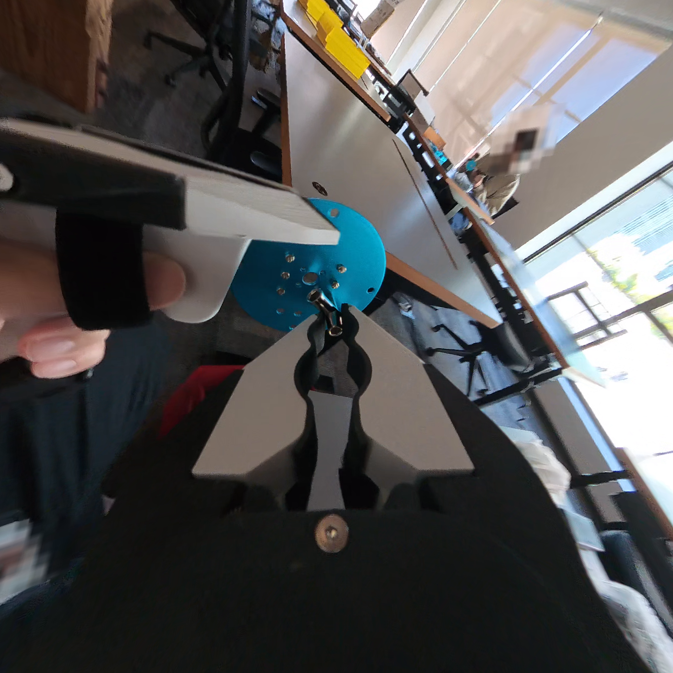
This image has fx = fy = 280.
Is the black strap located at (102, 269) less than 4 centimetres away from where the picture was taken? Format: JSON
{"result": false}
Along the viewing direction, how far away is the grey table located at (346, 138)? [cm] Format: JSON
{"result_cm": 85.3}
Does the point at (468, 412) sit beyond the 10 centimetres mark from the camera? Format: JSON
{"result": false}
What's the distance from my viewpoint to the point at (179, 241)? [cm] Format: JSON
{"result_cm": 9.9}
Verify: the point at (545, 437) has smaller depth from the camera than the point at (232, 447). Format: JSON
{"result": false}
The point at (481, 392) nearer to the lens than the point at (391, 353)? Format: JSON
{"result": false}
how far away is the point at (646, 276) from the camera in this shot
[cm] Format: JSON
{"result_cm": 282.7}
